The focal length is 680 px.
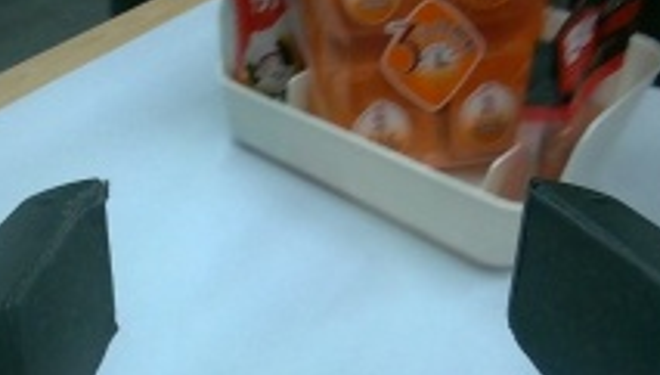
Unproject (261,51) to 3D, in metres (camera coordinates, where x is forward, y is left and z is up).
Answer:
(0.416, 0.042, 0.082)

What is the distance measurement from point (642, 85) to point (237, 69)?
0.745 feet

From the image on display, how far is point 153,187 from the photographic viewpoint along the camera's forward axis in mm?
417

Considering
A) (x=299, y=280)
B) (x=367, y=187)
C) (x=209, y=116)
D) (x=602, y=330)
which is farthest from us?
(x=209, y=116)

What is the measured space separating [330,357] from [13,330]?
0.862 ft

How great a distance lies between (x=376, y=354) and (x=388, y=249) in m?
0.078

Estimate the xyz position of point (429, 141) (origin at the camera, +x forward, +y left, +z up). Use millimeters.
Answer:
(413, -58, 27)

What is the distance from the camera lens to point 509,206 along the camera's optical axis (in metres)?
0.338

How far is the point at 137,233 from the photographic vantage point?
382mm

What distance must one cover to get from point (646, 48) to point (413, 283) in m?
0.185

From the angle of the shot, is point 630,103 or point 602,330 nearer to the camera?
point 602,330

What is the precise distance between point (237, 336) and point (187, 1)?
17.34 inches

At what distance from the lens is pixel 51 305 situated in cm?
7.9

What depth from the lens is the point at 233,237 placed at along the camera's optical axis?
38.5 centimetres

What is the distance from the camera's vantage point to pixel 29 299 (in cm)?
7.3

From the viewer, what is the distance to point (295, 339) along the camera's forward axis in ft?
1.080

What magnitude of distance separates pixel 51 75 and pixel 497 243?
0.385m

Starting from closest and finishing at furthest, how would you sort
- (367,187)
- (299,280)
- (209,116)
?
(299,280) < (367,187) < (209,116)

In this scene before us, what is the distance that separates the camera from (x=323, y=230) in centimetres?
39.6

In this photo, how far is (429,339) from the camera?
1.104 ft

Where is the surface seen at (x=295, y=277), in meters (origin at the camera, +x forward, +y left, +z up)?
(0.364, 0.019, -0.049)

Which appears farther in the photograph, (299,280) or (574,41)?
(299,280)
